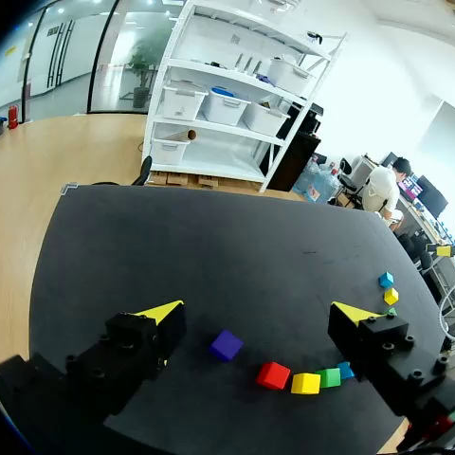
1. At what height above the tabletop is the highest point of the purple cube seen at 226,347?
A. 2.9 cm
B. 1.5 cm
A
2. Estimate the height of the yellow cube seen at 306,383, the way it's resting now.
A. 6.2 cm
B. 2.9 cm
B
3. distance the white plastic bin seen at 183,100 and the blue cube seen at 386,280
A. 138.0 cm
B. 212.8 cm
A
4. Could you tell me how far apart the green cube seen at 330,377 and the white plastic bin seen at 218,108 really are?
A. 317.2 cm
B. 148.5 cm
B
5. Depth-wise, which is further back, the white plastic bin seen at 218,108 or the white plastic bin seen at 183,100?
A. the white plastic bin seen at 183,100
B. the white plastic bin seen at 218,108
B
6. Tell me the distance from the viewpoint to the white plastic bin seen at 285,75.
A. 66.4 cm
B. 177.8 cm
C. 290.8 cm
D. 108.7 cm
D
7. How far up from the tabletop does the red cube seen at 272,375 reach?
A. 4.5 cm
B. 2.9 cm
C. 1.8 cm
B
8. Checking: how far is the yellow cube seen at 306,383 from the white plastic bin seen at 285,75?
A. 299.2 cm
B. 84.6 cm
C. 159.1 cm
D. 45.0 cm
C
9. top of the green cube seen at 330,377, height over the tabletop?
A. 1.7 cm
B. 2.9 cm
B
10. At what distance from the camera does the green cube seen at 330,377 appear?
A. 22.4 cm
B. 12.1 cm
A
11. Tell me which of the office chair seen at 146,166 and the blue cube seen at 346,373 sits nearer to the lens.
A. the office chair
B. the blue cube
B
